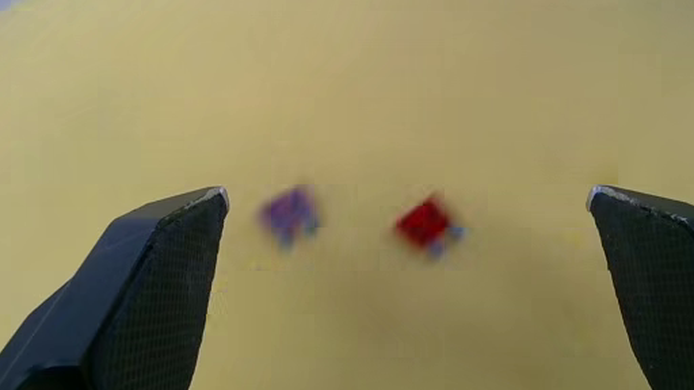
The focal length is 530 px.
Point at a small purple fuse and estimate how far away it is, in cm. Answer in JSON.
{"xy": [290, 215], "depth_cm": 19.2}
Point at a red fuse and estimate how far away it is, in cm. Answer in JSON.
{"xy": [429, 226], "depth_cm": 17.9}
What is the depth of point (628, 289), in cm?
8.8
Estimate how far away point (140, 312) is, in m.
0.065
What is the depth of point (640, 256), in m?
0.085
